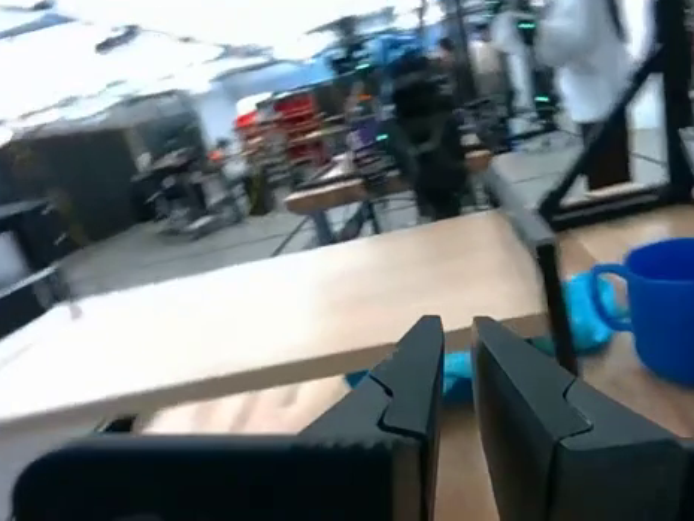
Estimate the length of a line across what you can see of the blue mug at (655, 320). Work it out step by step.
Real size ~ 10.9 cm
Edge pixels: (649, 244), (661, 376)
Size in the image = sqrt((661 - 649)**2 + (376 - 244)**2) = 133 px
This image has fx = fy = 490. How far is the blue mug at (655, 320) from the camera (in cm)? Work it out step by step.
Distance = focal length * real size / size in the image = 490 * 10.9 / 133 = 40.2 cm
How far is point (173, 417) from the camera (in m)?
0.482
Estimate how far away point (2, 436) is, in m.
0.253
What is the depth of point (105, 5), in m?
4.308
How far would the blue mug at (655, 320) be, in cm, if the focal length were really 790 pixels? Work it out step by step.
Distance = focal length * real size / size in the image = 790 * 10.9 / 133 = 64.7 cm
